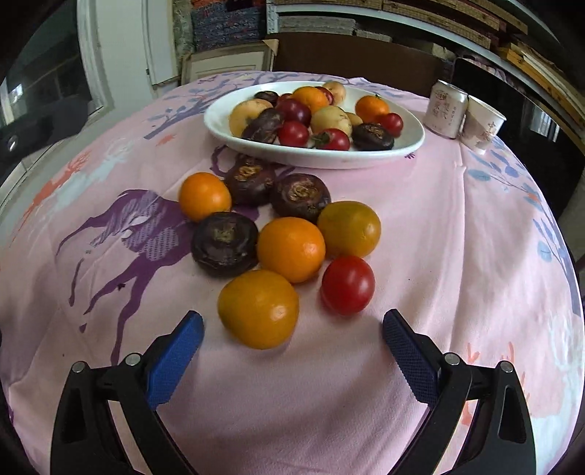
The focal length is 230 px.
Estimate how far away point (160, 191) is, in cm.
18.1
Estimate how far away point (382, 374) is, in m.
0.096
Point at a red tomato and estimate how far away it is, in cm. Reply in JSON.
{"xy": [348, 282], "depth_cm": 10.5}
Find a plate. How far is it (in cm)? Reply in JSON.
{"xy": [216, 116], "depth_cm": 21.6}
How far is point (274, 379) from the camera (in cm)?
9.8
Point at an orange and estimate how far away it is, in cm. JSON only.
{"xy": [291, 244], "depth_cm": 10.9}
